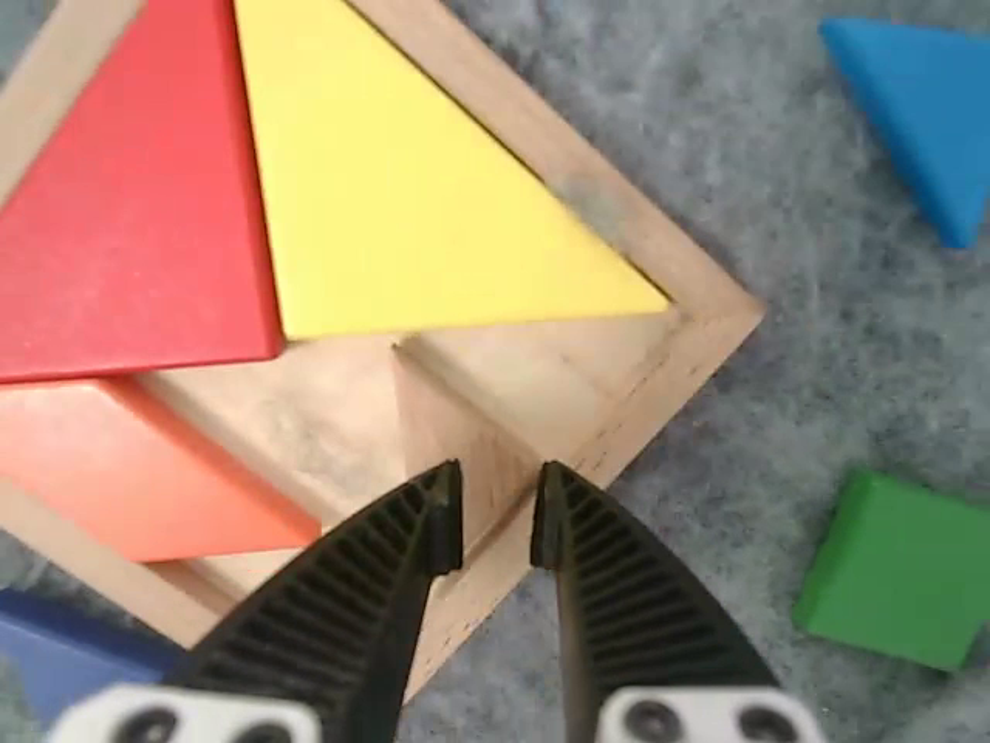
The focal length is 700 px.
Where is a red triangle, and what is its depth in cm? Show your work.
Location: (135, 267)
Opposite edges: (110, 54), (141, 368)
Apparent size = √((141 − 110)² + (368 − 54)²) = 316 px
True size ≈ 5.3 cm
Distance = focal length × true size ÷ apparent size = 700 × 5.3 ÷ 316 = 11.7 cm
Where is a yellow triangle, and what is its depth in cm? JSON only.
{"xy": [410, 223], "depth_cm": 12.4}
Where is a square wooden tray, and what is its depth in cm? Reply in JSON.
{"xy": [337, 418], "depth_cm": 13.9}
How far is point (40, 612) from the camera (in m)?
0.141
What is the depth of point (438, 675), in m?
0.154
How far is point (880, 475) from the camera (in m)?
0.140
